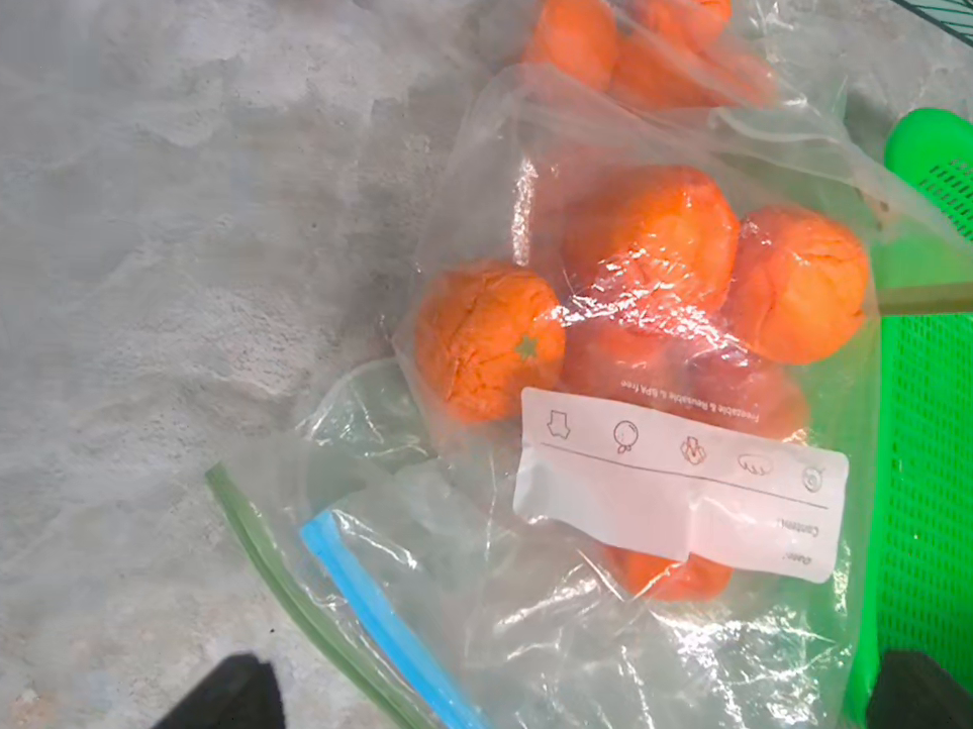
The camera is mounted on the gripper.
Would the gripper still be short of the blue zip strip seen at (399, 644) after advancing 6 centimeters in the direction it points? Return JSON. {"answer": true}
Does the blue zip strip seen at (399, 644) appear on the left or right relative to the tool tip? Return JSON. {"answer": "left"}
